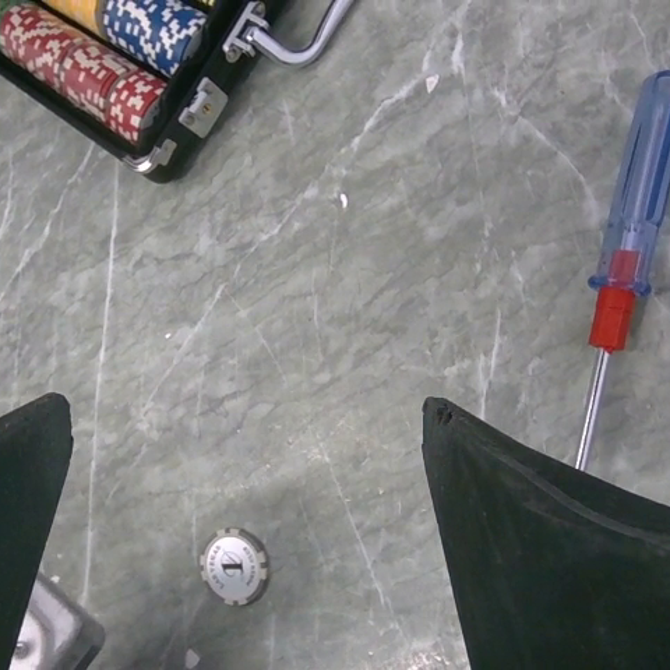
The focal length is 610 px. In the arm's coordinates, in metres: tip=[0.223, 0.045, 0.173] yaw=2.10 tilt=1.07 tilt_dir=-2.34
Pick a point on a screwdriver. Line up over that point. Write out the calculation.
Screwdriver: pixel (619, 279)
Where the gripper would land: (407, 412)
Error right in the image ~ 0.094 m
Error up in the image ~ 0.054 m
Image right, in the arm's axes = (cos(yaw), sin(yaw)) = (cos(2.10), sin(2.10)) = (-0.505, 0.863)
Image up, in the arm's axes = (-sin(yaw), cos(yaw)) = (-0.863, -0.505)
Move = error right * image right + error up * image up = 0.094 * (-0.505, 0.863) + 0.054 * (-0.863, -0.505) = (-0.094, 0.054) m
New position = tip + move = (0.223, 0.045) + (-0.094, 0.054) = (0.129, 0.099) m
Length of the move = sqrt((-0.094)**2 + 0.054**2) = 0.108 m
Lined up to begin with (within 0.02 m)? 0.108 >= 0.02, so no
